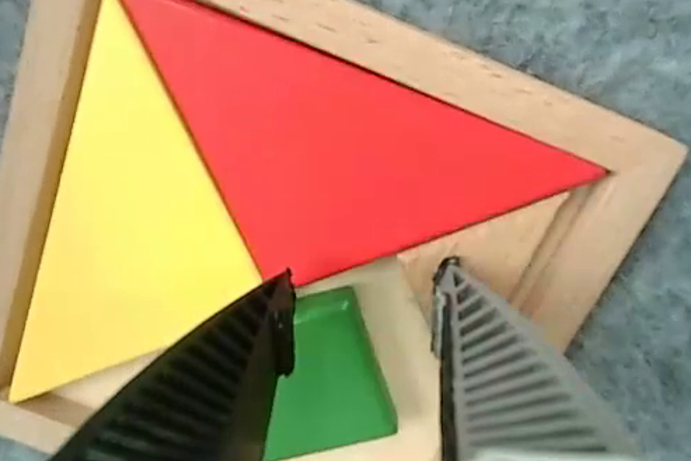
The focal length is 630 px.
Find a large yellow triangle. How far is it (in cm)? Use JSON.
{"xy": [133, 227], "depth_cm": 12.8}
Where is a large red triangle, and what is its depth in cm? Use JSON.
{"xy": [344, 159], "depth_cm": 11.9}
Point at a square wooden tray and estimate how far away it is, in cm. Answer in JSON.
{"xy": [611, 164], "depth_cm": 11.6}
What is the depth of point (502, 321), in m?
0.10
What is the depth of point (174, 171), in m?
0.12
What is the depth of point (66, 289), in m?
0.13
